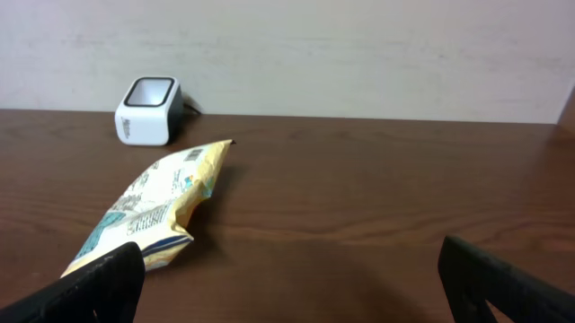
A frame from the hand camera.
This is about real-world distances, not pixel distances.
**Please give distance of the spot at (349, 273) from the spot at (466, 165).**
around 11.8 inches

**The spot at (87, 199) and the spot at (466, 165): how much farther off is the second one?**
around 3.3 inches

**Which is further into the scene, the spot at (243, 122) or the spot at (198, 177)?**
the spot at (243, 122)

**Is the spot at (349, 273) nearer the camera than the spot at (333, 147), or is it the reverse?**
the spot at (349, 273)

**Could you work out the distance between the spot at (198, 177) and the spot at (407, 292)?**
around 9.2 inches

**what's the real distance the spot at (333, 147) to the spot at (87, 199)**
around 14.5 inches

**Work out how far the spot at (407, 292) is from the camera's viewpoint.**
around 10.6 inches

